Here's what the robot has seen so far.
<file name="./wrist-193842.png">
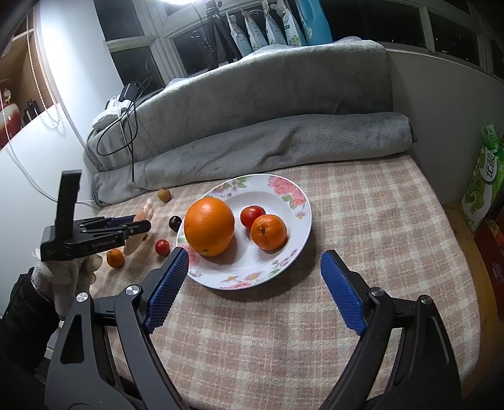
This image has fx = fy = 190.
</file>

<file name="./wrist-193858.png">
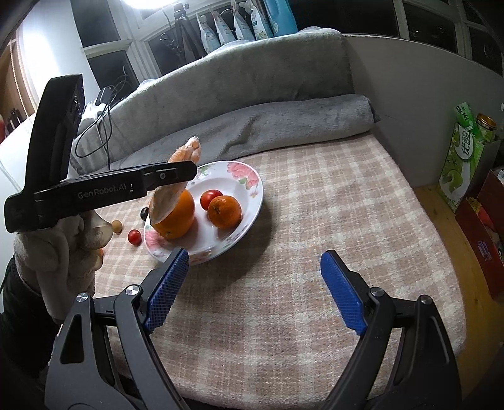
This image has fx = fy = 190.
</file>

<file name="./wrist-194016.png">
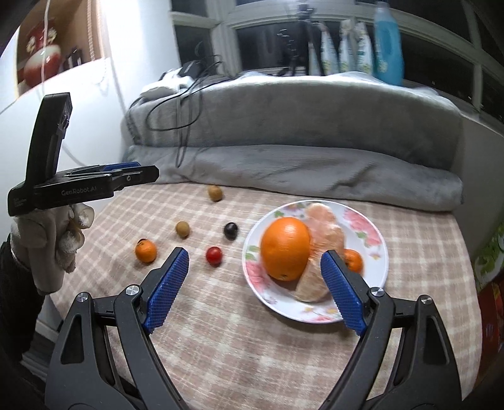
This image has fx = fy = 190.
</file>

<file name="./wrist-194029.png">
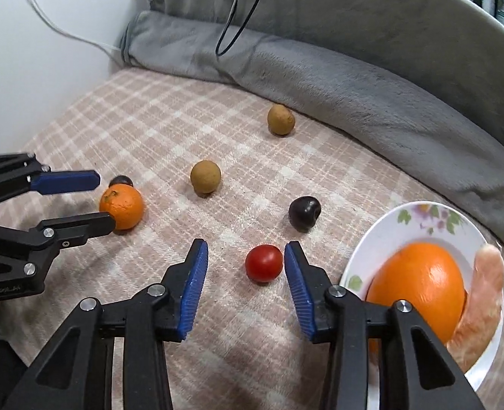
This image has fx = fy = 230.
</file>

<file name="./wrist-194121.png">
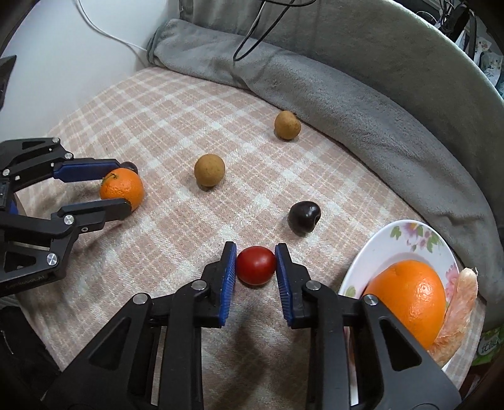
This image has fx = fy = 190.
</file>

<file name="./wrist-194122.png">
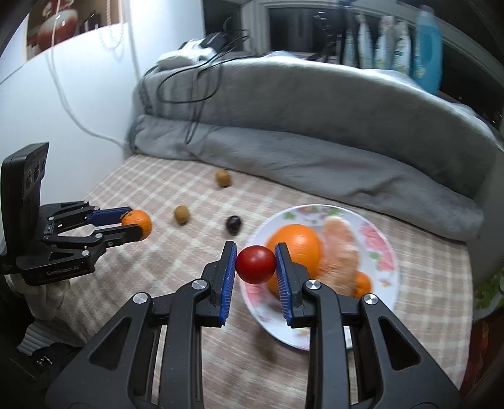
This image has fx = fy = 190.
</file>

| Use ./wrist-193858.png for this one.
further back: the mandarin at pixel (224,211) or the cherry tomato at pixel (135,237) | cherry tomato |
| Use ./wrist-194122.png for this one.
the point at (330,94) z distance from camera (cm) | 24.7 |
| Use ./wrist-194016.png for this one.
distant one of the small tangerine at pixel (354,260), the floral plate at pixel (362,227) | floral plate |
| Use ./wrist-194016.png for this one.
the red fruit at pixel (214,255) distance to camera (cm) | 24.9 |
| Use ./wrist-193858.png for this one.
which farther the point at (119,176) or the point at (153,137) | point at (153,137) |
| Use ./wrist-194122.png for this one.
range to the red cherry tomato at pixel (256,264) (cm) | 10.9 |
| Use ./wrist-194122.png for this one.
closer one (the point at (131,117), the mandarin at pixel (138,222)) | mandarin at pixel (138,222) |
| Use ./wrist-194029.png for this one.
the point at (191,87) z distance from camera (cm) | 27.4 |
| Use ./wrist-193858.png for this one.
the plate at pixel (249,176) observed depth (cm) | 26.1 |
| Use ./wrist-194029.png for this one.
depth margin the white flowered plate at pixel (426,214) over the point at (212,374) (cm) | 3.0 |
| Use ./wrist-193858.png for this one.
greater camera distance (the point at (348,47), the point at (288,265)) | point at (348,47) |
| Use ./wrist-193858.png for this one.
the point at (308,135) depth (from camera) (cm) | 30.9 |
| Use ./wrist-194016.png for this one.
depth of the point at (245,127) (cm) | 36.7 |
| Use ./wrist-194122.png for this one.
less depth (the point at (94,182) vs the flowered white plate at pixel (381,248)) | flowered white plate at pixel (381,248) |
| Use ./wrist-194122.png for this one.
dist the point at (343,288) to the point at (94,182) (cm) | 57.2 |
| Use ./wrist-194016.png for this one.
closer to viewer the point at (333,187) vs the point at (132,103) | point at (333,187) |
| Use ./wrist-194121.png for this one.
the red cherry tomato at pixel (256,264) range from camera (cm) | 10.9 |
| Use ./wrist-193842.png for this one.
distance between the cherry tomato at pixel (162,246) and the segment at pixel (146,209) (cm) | 6.7 |
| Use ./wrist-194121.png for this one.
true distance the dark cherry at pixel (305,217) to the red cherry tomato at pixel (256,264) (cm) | 5.1 |
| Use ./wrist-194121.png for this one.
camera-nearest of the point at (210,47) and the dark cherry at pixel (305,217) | dark cherry at pixel (305,217) |
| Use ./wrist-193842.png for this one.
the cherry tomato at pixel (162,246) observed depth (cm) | 26.7 |
